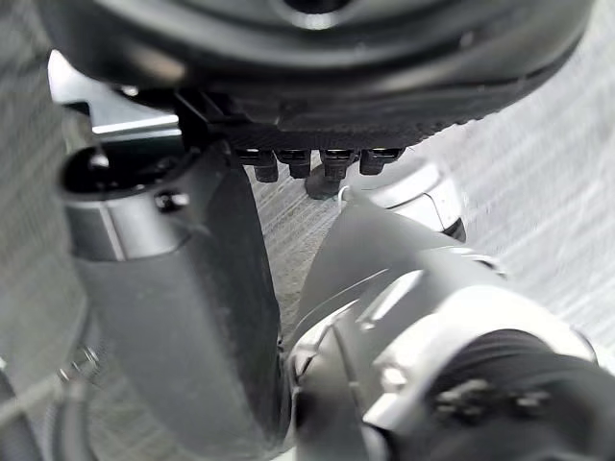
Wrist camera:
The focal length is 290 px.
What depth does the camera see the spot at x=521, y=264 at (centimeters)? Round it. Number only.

62

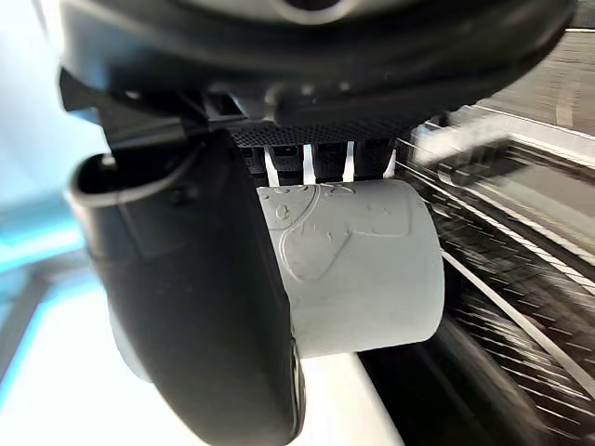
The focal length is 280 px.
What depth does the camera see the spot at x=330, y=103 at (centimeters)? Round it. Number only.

6

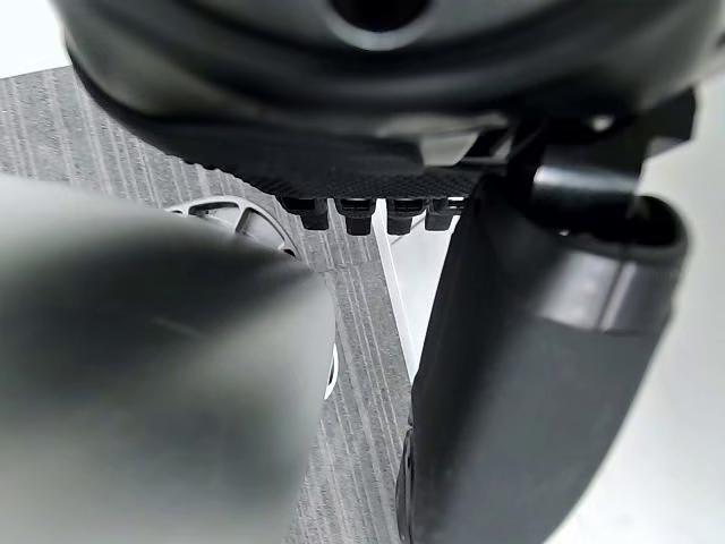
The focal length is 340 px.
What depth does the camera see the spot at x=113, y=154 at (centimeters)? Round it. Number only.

55

